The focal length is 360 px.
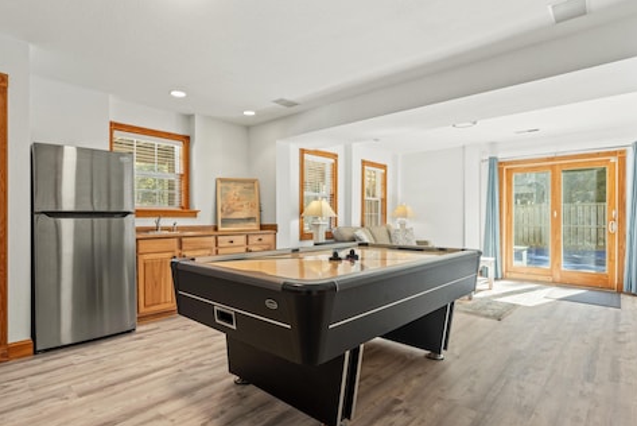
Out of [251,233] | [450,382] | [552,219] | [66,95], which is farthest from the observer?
[552,219]

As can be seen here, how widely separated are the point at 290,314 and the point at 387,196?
6.23m

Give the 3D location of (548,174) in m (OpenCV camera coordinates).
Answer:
(3.93, -0.65, 6.37)

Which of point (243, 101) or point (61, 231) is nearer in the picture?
point (61, 231)

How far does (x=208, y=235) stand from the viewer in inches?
168

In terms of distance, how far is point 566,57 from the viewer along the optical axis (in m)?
2.90

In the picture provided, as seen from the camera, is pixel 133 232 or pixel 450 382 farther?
pixel 133 232

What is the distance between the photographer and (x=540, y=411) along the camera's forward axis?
7.04 feet

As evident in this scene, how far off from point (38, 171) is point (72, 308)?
1203 mm

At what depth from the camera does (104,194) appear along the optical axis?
3.24 m

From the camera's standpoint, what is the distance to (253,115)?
4.91 metres

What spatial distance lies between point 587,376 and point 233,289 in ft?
8.69

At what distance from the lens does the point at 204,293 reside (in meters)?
1.87

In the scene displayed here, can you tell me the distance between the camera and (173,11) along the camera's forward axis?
2.42m

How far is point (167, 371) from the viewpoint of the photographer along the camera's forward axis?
2559mm

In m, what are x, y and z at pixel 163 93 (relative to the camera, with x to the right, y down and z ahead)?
(-1.78, -1.36, 3.99)

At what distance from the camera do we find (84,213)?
3151mm

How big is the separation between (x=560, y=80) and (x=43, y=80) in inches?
187

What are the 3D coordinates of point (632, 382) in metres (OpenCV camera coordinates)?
(2.15, 1.17, 2.56)

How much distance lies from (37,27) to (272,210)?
10.8 ft

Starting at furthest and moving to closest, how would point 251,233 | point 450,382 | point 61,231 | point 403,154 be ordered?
point 403,154 > point 251,233 > point 61,231 > point 450,382

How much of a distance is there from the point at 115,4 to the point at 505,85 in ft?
10.1
